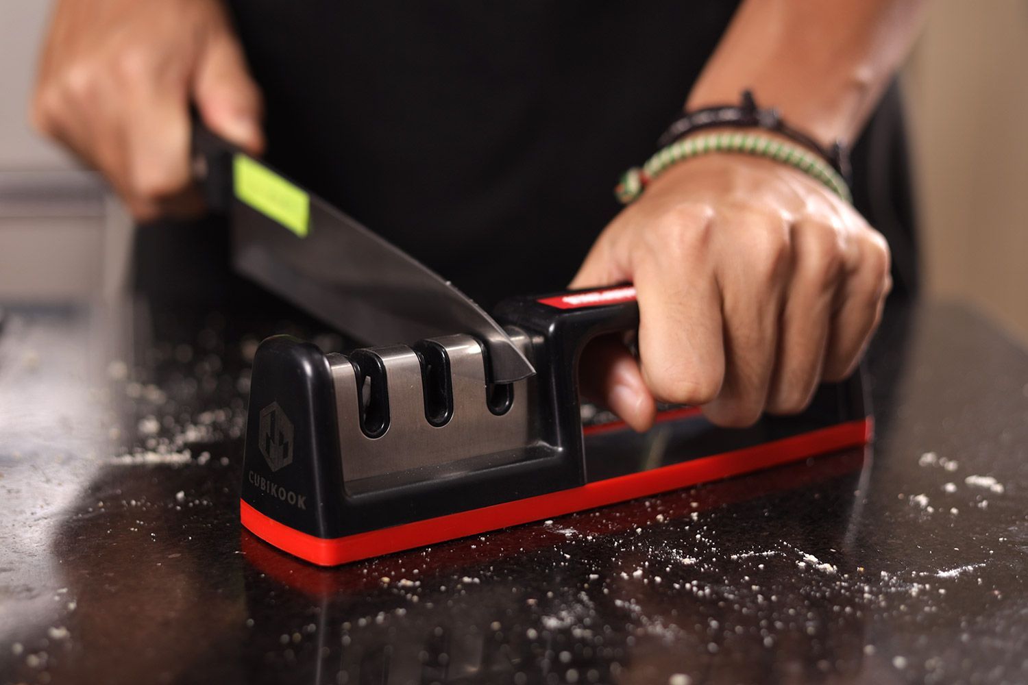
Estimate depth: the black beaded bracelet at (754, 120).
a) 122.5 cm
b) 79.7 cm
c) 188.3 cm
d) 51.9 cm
d)

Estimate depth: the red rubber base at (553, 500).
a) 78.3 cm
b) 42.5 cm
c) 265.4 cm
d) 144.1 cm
b)

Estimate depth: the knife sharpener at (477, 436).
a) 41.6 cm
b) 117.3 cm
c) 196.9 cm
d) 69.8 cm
a)

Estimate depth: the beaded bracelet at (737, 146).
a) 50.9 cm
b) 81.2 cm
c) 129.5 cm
a)

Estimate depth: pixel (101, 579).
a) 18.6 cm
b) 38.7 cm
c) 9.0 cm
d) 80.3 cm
b)

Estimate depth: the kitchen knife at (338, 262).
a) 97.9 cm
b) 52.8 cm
b)

